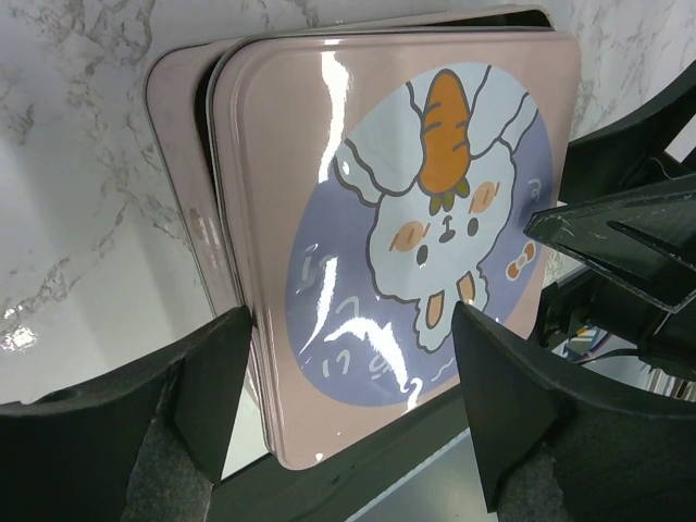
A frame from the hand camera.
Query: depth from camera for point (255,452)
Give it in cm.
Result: 26.8 cm
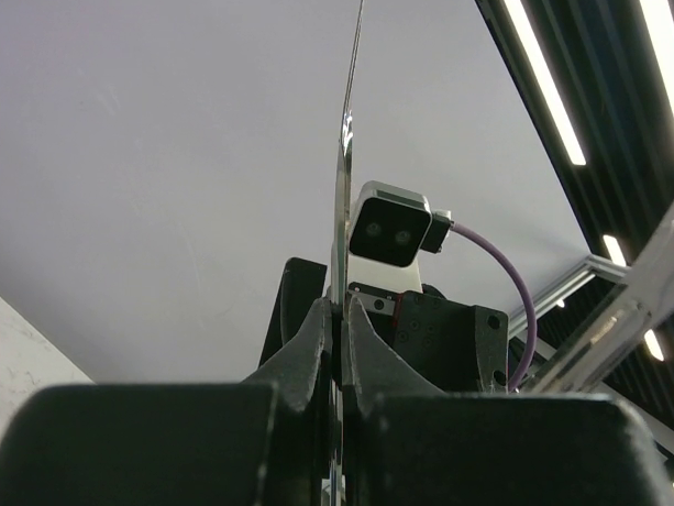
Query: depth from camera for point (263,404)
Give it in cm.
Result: 3.4 cm
